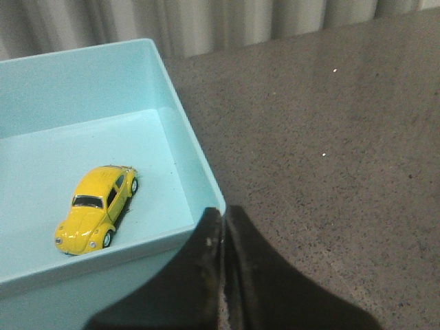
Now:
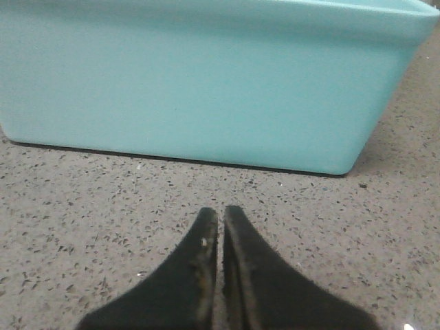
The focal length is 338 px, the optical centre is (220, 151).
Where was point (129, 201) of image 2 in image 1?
out of view
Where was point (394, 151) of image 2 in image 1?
hidden
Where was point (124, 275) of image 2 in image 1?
out of view
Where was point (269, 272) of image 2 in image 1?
on the gripper
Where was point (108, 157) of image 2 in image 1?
out of view
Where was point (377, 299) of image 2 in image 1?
out of view
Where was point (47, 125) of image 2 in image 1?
out of view
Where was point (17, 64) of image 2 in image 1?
out of view
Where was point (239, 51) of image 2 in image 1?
[84, 281]
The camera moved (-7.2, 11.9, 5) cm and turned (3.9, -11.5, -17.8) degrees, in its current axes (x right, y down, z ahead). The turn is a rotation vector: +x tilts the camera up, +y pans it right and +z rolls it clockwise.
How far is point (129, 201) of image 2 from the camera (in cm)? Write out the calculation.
Match in image 1: out of view, so can't triangulate
Depth ≈ 18.9 cm
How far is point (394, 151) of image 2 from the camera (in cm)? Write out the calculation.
Match in image 1: hidden, so can't triangulate
Depth ≈ 25.6 cm
